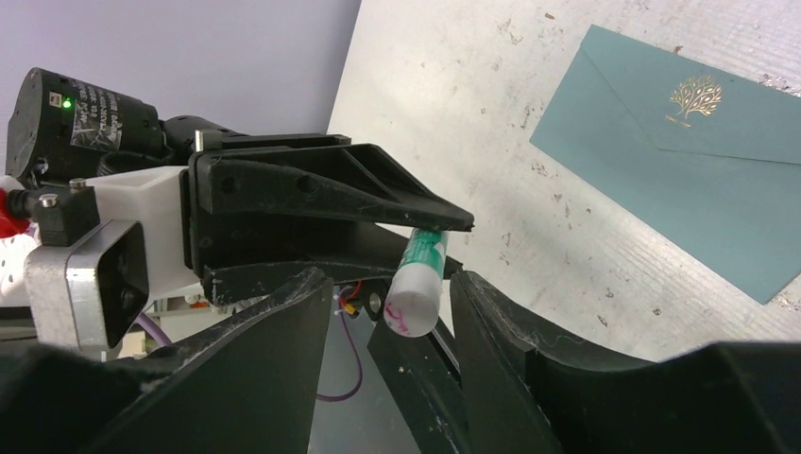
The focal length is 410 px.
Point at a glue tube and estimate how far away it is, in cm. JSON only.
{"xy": [416, 288], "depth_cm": 15.0}
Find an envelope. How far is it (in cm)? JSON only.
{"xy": [672, 132], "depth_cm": 29.4}
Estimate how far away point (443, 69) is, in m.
0.507
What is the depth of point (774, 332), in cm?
25.0
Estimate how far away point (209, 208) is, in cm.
17.1
